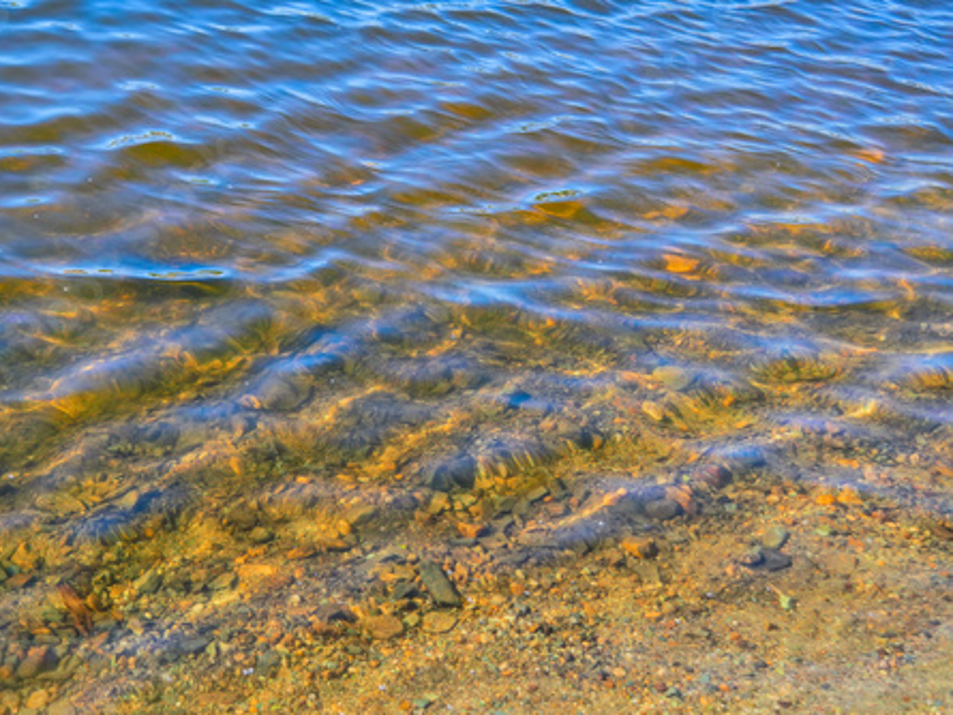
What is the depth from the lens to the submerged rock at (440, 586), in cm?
316.8
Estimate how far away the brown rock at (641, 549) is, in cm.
338.1
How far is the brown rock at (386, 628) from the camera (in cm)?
298.4
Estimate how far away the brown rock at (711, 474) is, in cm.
378.9
